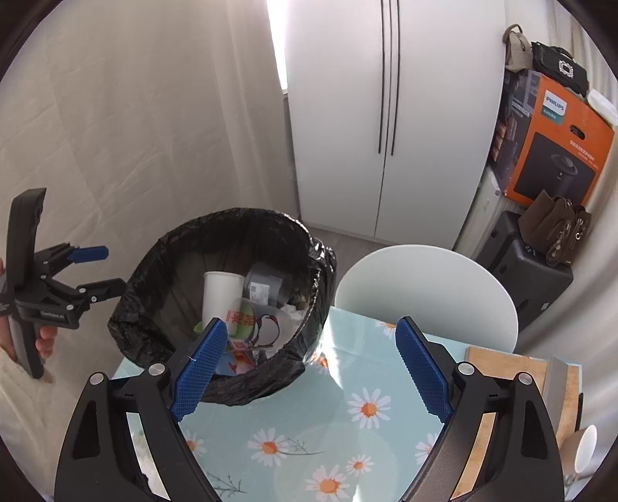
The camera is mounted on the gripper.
The camera sees the spot at (352, 110) at a depth of 93.7 cm.
The 3D distance between the spot at (114, 318) and the spot at (231, 250) comes to 21.2 cm.
When the spot at (114, 318) and the spot at (316, 436) are compared by camera distance, the farther is the spot at (316, 436).
The real-world distance between the spot at (316, 436) and the spot at (333, 163) is approximately 120.4 cm.
Relative to the camera, the spot at (231, 250) sits at a depth of 36.5 cm.
The spot at (333, 163) has a depth from the camera of 119.9 cm.
